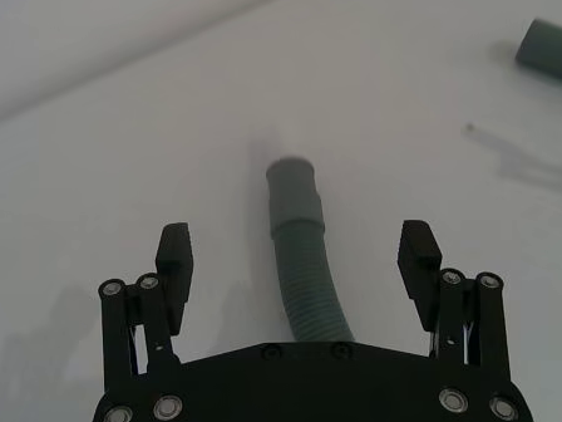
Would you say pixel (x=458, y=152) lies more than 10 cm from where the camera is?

Yes

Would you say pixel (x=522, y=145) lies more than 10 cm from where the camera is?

Yes

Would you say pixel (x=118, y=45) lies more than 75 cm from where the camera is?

No

